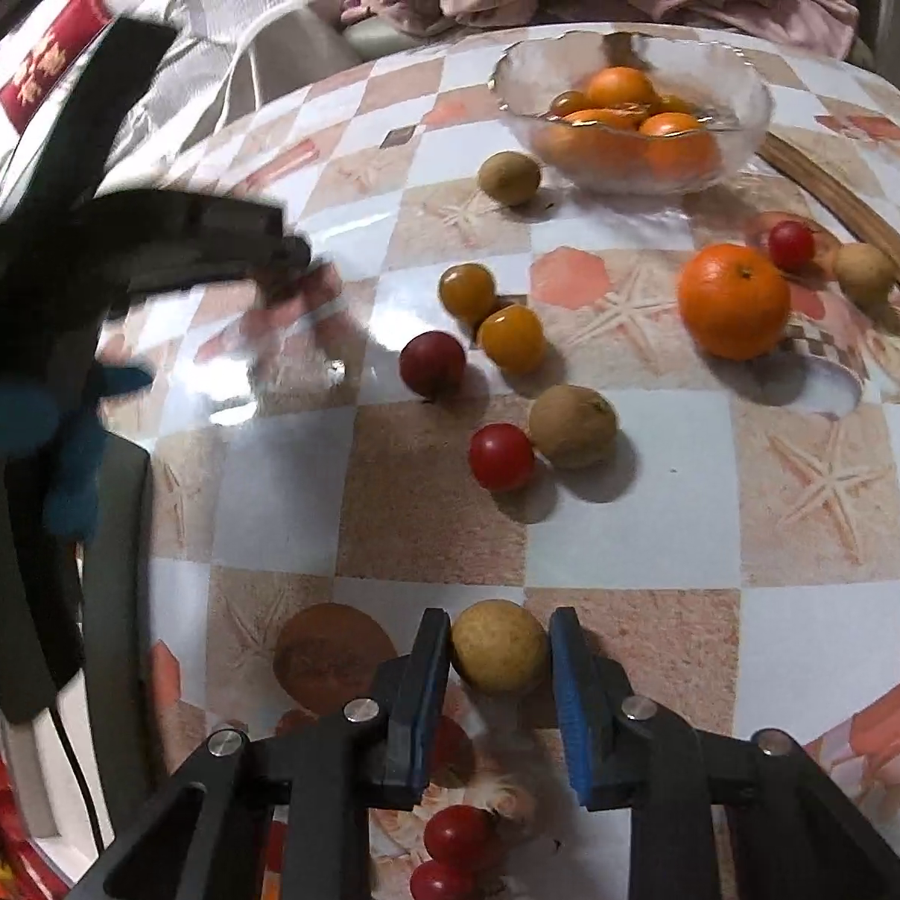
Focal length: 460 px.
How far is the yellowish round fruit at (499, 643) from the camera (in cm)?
11.5
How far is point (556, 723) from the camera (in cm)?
12.4
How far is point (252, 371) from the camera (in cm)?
18.1
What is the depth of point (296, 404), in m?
0.170
